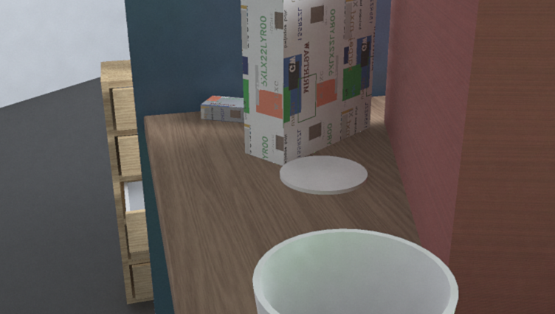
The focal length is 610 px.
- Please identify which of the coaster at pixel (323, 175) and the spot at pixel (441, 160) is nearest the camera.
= spot at pixel (441, 160)
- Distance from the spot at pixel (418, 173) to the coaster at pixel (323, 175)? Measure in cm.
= 12.1
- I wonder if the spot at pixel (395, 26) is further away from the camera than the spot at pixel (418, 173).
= Yes.
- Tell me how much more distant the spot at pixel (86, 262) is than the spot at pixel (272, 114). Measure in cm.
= 119.4
